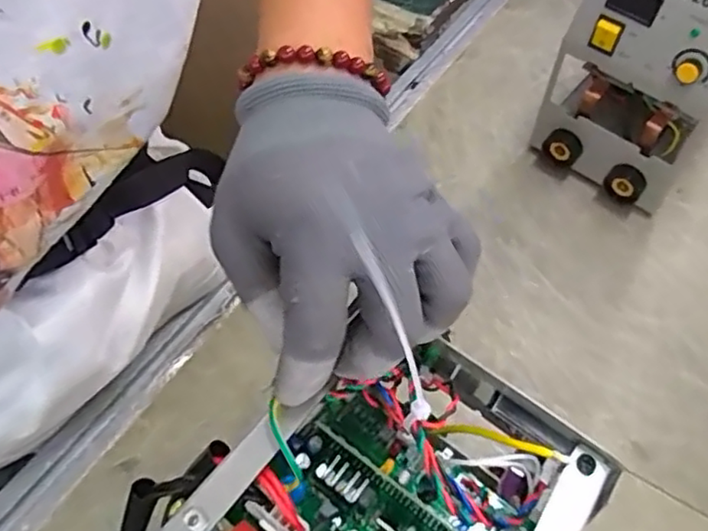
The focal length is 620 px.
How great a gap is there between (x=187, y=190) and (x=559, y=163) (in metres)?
0.376

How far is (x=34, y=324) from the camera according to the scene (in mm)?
389

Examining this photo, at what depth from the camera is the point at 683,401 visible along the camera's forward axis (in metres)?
0.505

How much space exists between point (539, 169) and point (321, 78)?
0.436m

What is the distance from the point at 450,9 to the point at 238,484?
72.5 cm

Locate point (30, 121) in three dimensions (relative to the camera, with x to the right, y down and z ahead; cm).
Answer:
(-12.4, -5.9, 25.4)

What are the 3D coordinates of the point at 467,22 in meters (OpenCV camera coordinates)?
(0.159, -0.341, 0.810)

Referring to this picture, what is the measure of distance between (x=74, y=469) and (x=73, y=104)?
0.312 meters

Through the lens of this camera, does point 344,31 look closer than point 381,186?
No

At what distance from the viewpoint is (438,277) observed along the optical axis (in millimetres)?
243

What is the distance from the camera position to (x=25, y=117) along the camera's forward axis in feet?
0.825

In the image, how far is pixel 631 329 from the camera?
0.545 metres

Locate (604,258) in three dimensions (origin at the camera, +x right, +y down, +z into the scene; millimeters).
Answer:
(249, -9, 593)

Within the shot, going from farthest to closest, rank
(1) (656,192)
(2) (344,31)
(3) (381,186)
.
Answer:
1. (1) (656,192)
2. (2) (344,31)
3. (3) (381,186)

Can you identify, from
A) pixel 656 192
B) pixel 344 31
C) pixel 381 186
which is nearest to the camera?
pixel 381 186

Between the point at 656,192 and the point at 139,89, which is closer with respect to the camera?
the point at 139,89

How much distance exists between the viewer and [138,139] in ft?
1.062

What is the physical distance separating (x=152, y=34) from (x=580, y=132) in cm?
44.7

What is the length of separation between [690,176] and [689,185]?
1.5cm

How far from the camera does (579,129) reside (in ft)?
1.930

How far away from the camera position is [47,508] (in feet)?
1.570

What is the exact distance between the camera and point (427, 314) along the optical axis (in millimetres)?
243
